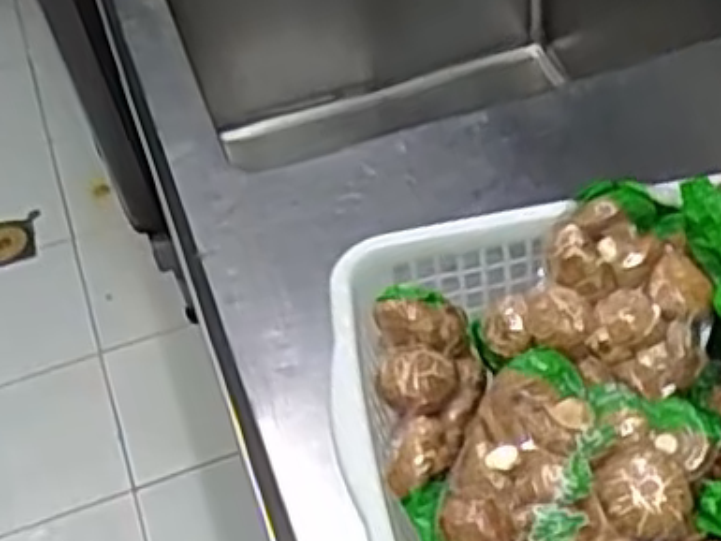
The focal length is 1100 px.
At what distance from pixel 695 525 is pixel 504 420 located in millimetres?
124

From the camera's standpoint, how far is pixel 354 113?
1.590 metres

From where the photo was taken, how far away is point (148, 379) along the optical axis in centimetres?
201.3

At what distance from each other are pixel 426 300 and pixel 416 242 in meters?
0.067

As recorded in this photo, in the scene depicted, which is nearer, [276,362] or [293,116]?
[276,362]

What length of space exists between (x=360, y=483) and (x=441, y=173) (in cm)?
44.8

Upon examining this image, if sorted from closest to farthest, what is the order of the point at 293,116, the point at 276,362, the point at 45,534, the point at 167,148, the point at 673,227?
the point at 673,227 < the point at 276,362 < the point at 167,148 < the point at 293,116 < the point at 45,534

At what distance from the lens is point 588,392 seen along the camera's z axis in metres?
0.599

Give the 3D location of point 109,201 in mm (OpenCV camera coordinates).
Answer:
(-486, -130, 2262)

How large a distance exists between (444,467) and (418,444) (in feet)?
0.104

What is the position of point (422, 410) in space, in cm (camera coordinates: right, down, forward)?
(3.4, 7.8, 59.9)

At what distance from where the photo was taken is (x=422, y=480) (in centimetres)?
58.8

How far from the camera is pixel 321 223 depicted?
0.937 m

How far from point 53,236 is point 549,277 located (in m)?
1.729

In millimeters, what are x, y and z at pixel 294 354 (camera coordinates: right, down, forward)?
(-47, 64, 824)

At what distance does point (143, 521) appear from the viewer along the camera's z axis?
1732 millimetres

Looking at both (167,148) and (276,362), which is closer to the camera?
(276,362)

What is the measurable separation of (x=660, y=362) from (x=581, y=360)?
4.6 centimetres

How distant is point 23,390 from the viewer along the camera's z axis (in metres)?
1.975

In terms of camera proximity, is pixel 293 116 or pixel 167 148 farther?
pixel 293 116

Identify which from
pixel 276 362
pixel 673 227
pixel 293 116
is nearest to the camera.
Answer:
pixel 673 227

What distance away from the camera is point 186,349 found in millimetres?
1999

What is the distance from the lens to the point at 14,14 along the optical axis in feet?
8.748
